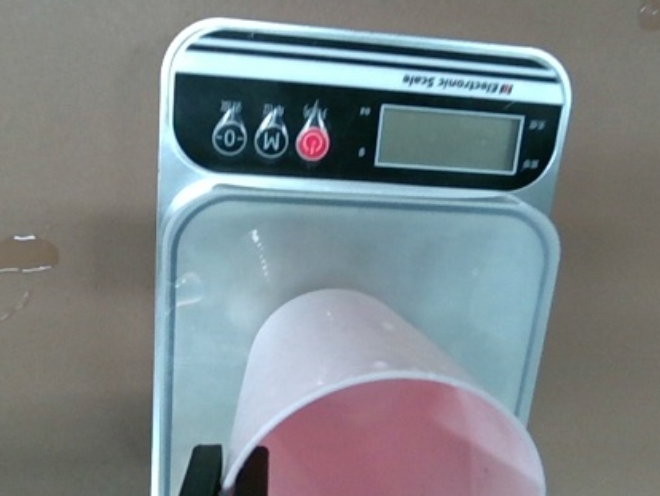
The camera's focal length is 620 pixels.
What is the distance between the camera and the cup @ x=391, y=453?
0.210 meters
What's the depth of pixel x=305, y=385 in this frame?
0.141 meters
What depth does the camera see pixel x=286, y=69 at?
0.210 meters
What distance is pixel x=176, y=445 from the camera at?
0.227 meters
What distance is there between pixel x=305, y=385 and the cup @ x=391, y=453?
0.083 meters
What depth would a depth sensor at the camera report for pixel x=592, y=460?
0.308 meters
